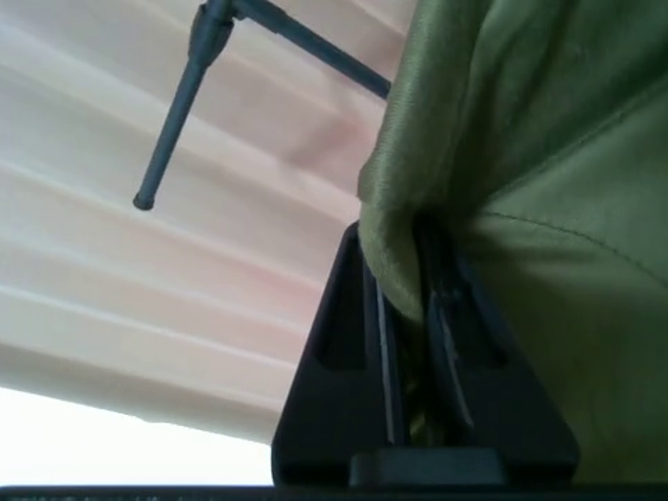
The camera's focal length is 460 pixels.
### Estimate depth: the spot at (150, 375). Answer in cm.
approximately 116 cm

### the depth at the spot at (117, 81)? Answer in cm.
approximately 65 cm

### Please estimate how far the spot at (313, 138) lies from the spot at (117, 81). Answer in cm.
approximately 29 cm

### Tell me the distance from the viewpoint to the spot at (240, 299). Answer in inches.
approximately 38 in

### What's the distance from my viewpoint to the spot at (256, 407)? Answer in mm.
approximately 1294 mm

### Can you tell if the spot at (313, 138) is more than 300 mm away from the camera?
yes

